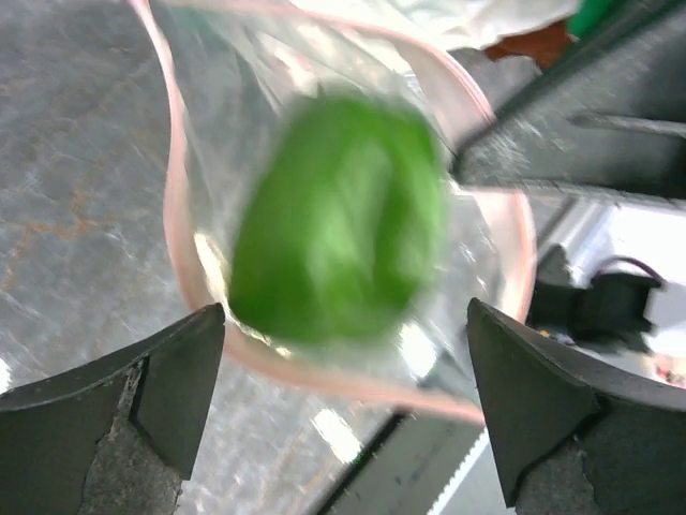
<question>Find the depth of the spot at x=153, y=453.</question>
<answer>Close to 3.7 in.</answer>
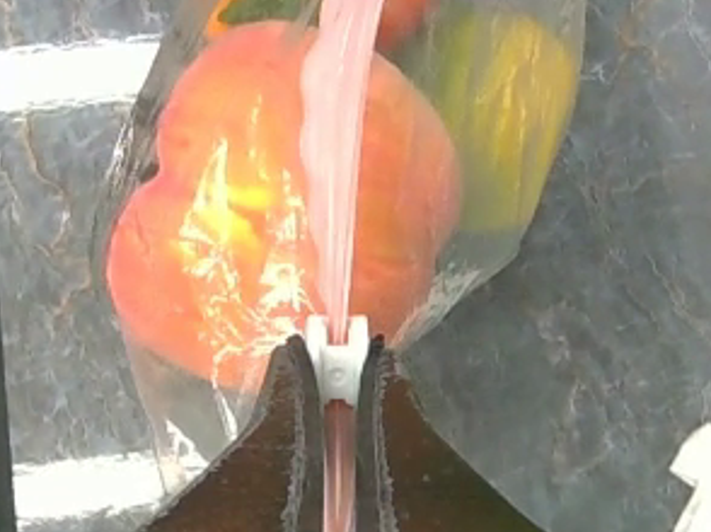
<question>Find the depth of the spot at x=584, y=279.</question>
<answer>Close to 17.3 in.</answer>
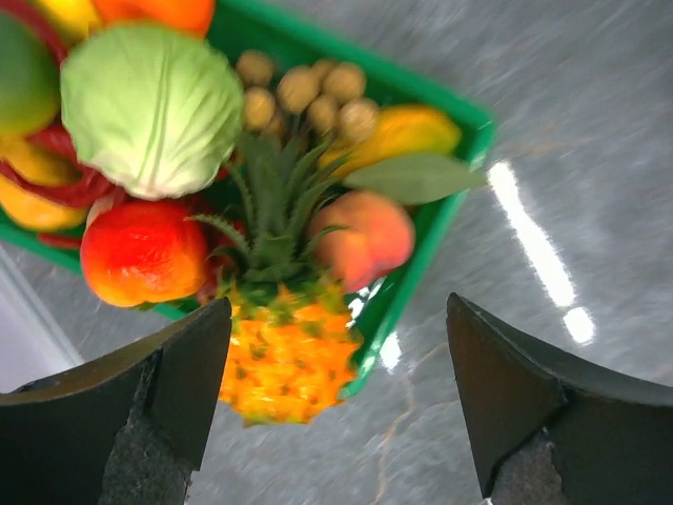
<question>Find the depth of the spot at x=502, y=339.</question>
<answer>Close to 3.9 in.</answer>
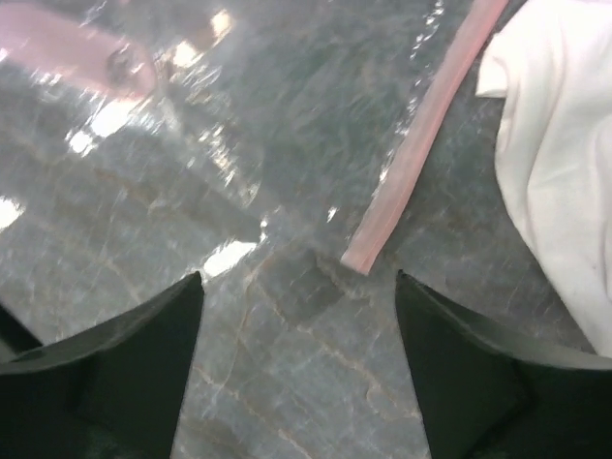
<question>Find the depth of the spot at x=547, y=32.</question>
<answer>Close to 7.0 in.</answer>
